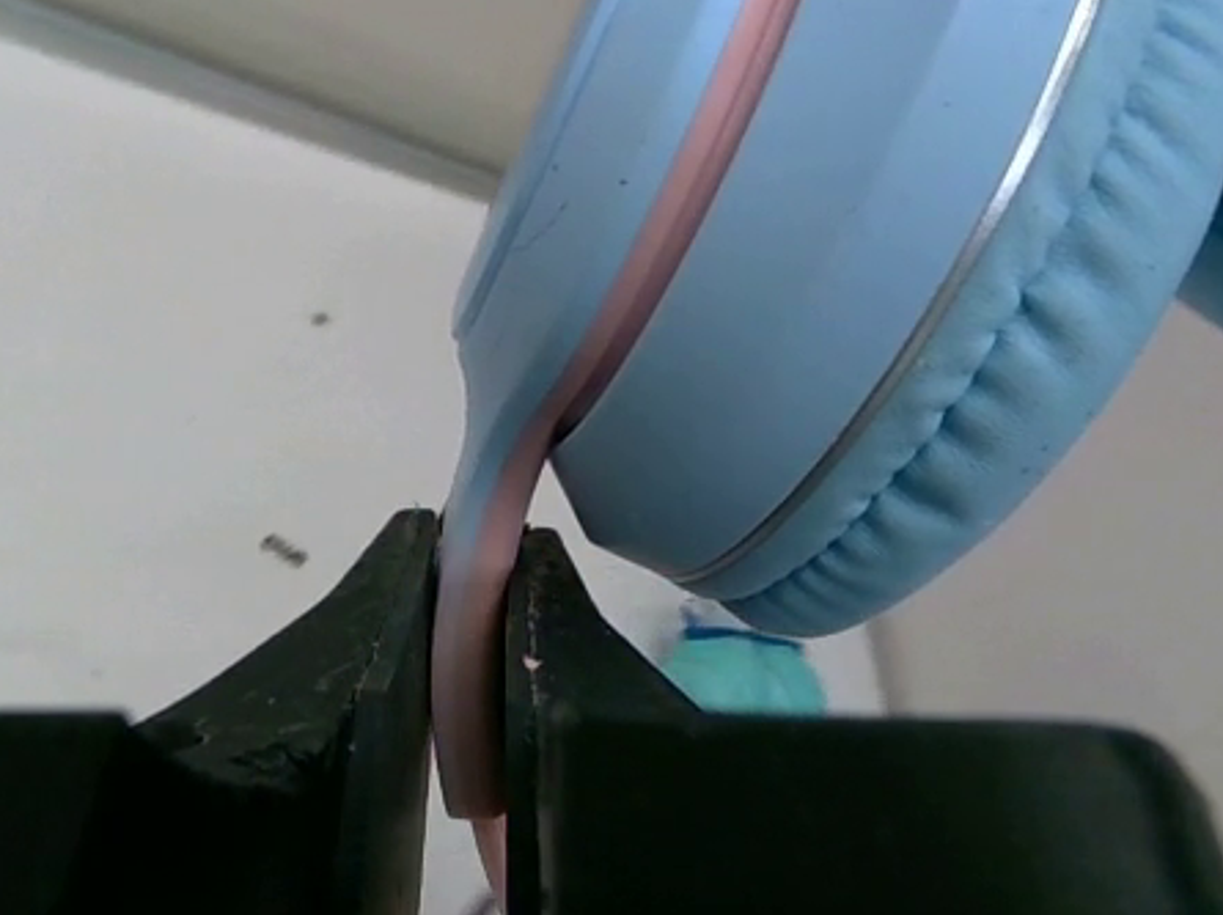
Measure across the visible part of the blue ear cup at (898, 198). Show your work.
True size ≈ 3.7 cm
Edge pixels: (750, 129), (1156, 318)
Apparent size = sqrt((1156 - 750)^2 + (318 - 129)^2) = 448 px
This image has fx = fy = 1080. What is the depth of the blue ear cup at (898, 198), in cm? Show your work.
Depth = focal length * true size / apparent size = 1080 * 3.7 / 448 = 8.9 cm
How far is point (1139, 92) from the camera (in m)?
0.084
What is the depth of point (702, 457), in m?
0.103
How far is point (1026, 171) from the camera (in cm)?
8.2
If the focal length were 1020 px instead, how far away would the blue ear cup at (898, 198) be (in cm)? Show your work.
Depth = focal length * true size / apparent size = 1020 * 3.7 / 448 = 8.4 cm
